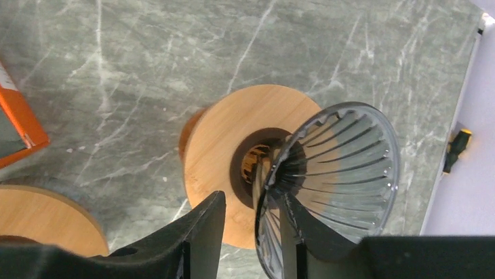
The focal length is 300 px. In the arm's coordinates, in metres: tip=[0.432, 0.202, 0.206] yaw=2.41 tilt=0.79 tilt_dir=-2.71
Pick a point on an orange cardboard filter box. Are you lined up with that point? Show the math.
Orange cardboard filter box: pixel (7, 132)
Spot straight below the gripper: (225, 176)
Gap right in the picture ~ -0.144 m
Gap up in the picture ~ 0.028 m
Picture right, in the arm's axes = (cos(yaw), sin(yaw)) = (cos(2.41), sin(2.41)) = (-0.744, 0.668)
Picture up, in the arm's axes = (-sin(yaw), cos(yaw)) = (-0.668, -0.744)
Move = gap right * picture right + gap up * picture up = -0.144 * (-0.744, 0.668) + 0.028 * (-0.668, -0.744) = (0.088, -0.117) m
Target = tip + move = (0.432, 0.202) + (0.088, -0.117) = (0.520, 0.085) m
Distance to move = sqrt(0.088**2 + (-0.117)**2) = 0.146 m
Lined up (within 0.02 m)? 0.146 >= 0.02, so no
